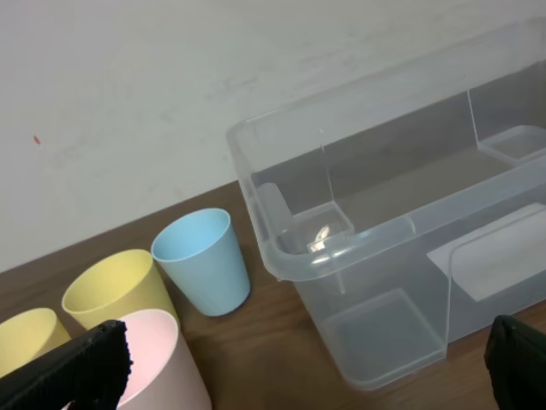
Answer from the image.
1. To pan the camera from the yellow cup located at (31, 332) toward the pink cup located at (164, 388), which way should it turn, left or right?
right
2. If you kept only the pixel columns with index below width / 2, would the yellow cup located at (31, 332) still be visible?
yes
